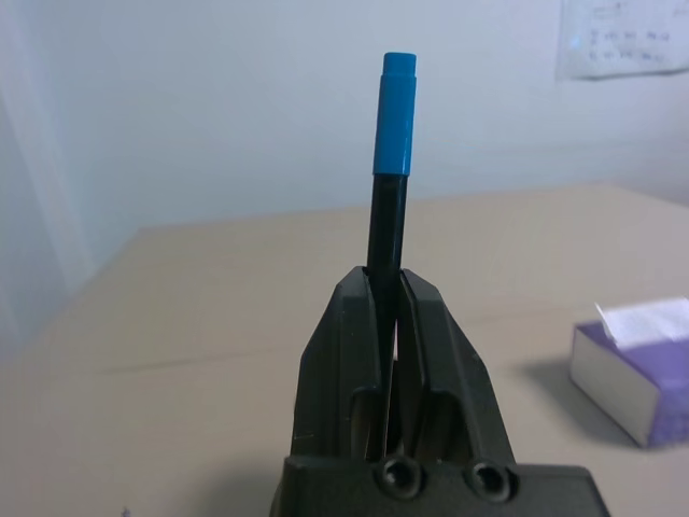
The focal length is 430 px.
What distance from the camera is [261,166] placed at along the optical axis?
1030mm

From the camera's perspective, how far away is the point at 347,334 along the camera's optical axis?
92 millimetres

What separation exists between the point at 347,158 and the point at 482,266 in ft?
1.739

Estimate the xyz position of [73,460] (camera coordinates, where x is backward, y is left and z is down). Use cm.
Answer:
(-36.2, 23.3, 17.3)

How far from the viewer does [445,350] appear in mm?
89

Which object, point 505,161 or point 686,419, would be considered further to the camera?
point 505,161

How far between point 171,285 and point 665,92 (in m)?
1.280

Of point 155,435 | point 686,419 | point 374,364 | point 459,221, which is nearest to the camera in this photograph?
point 374,364

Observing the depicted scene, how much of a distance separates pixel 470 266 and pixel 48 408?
552 millimetres

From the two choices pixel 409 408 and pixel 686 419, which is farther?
pixel 686 419

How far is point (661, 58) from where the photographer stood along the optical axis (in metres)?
1.060

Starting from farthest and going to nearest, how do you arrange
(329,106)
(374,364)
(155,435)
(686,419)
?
(329,106), (155,435), (686,419), (374,364)

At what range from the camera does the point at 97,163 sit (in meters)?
0.982

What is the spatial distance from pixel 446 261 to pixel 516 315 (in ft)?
0.572

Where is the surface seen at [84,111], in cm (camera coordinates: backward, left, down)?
(-94.2, 58.2, -33.4)

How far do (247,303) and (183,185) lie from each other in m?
0.545

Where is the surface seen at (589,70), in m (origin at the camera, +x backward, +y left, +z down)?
(-1.046, -0.612, -0.474)

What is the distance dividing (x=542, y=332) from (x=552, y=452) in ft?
0.559

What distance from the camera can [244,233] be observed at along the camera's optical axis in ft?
2.998

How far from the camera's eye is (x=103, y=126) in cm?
95.8

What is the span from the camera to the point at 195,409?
1.342 ft

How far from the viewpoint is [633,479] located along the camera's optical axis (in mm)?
299

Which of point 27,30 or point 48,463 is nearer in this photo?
point 48,463
